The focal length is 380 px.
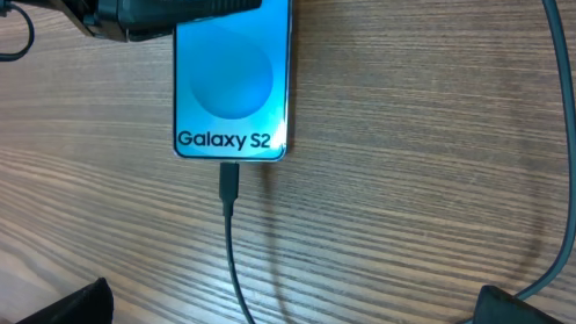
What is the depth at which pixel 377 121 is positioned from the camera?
0.213m

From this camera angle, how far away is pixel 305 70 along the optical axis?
0.761 feet

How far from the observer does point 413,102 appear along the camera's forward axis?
20.2 cm

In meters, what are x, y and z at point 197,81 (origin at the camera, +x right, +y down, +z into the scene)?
(-0.052, -0.046, 0.217)

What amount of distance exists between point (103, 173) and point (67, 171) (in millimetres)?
55

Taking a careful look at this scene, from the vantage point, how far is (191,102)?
0.216 metres

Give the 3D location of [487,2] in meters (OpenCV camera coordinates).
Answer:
(0.097, -0.077, 0.181)

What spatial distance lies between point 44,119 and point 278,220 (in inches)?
11.12

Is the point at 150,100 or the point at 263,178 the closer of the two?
the point at 263,178

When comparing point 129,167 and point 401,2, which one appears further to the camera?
point 129,167

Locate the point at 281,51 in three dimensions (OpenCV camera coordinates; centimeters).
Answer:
(-0.4, -6.2, 21.4)

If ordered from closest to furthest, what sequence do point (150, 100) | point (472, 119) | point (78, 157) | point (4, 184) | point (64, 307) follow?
1. point (64, 307)
2. point (472, 119)
3. point (150, 100)
4. point (78, 157)
5. point (4, 184)

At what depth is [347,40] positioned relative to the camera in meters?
0.217

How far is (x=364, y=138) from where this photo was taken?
217 mm

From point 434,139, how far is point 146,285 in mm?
263

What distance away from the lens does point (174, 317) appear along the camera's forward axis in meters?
0.310

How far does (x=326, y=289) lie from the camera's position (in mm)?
238

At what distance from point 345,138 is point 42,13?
0.334 meters

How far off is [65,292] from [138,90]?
23.5cm

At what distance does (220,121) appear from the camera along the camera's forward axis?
0.707 ft

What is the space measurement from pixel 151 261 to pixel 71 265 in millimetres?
121

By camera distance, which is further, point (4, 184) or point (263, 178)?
point (4, 184)

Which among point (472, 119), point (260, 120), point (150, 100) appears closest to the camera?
point (472, 119)
